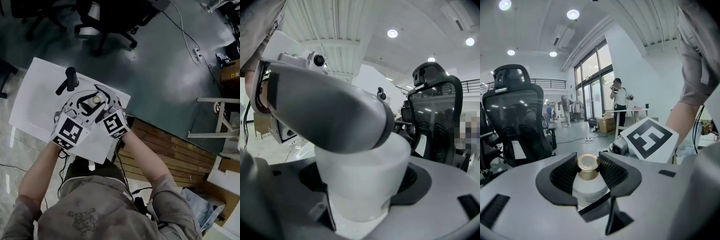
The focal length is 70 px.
<question>How much distance separates the camera from the cap at (589, 164)? In metres, please. Just the number.</question>
<answer>0.09</answer>
<question>How distant is the surface at (610, 80) from the cap at (589, 164)? In metres, please. Just the number.</question>
<answer>3.53</answer>
<question>Which one is deeper in the image, the surface at (558, 82) or the surface at (609, 73)?</question>
<answer>surface at (558, 82)</answer>
